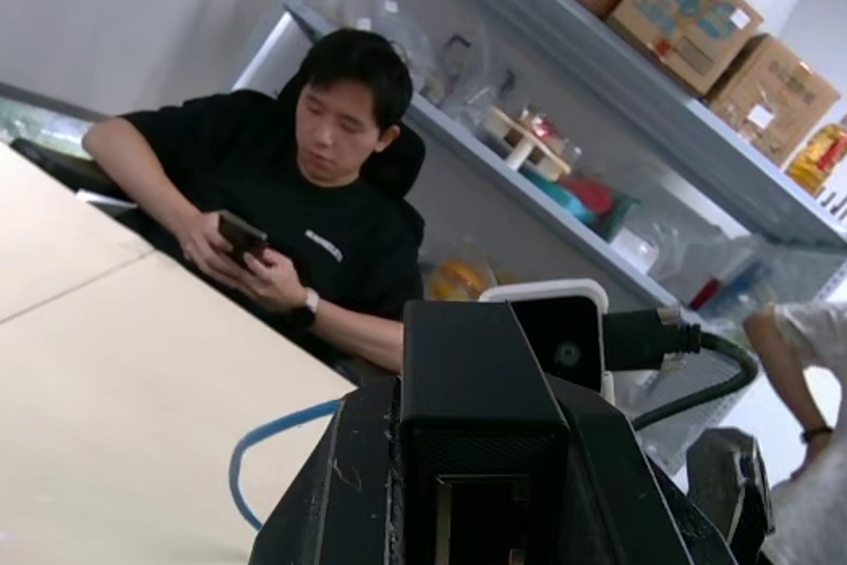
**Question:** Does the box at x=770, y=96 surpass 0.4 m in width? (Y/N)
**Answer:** N

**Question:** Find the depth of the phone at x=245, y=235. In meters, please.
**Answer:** It's about 0.887 m away.

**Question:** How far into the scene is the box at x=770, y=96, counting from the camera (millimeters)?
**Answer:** I'd say 1470 mm.

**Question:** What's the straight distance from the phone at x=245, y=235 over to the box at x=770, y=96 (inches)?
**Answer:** Around 51.1 in.

